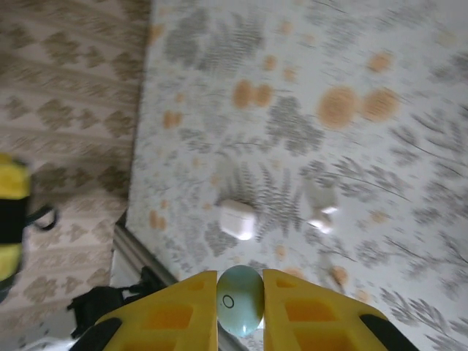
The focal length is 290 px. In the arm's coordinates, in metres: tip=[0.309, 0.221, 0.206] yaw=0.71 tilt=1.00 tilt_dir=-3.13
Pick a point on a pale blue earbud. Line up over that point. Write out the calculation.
Pale blue earbud: pixel (240, 302)
Where the gripper would land: (429, 240)
Gap right in the picture ≈ 0.008 m (measured parallel to the ground, though from here the point appears left of the landing spot)
Gap up in the picture ≈ -0.003 m
Picture right, in the arm's axes = (cos(yaw), sin(yaw)) = (cos(0.71), sin(0.71)) = (0.758, 0.652)
Picture up, in the arm's axes = (-sin(yaw), cos(yaw)) = (-0.652, 0.758)
Move = gap right * picture right + gap up * picture up = 0.008 * (0.758, 0.652) + (-0.003) * (-0.652, 0.758) = (0.008, 0.003) m
New position = tip + move = (0.309, 0.221) + (0.008, 0.003) = (0.317, 0.224) m
Distance to move = sqrt(0.008^2 + 0.003^2) = 0.009 m
Lined up before the move (within 0.02 m)? 0.009 < 0.02, so yes
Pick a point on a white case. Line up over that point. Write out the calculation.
White case: pixel (238, 219)
Where the gripper would land: (429, 240)
Gap right in the picture ≈ -0.198 m
Gap up in the picture ≈ 0.016 m
Picture right, in the arm's axes = (cos(yaw), sin(yaw)) = (cos(0.71), sin(0.71)) = (0.758, 0.652)
Picture up, in the arm's axes = (-sin(yaw), cos(yaw)) = (-0.652, 0.758)
Move = gap right * picture right + gap up * picture up = -0.198 * (0.758, 0.652) + 0.016 * (-0.652, 0.758) = (-0.161, -0.117) m
New position = tip + move = (0.309, 0.221) + (-0.161, -0.117) = (0.148, 0.104) m
Distance to move = sqrt((-0.161)^2 + (-0.117)^2) = 0.199 m
Lined up before the move (within 0.02 m)? 0.199 >= 0.02, so no
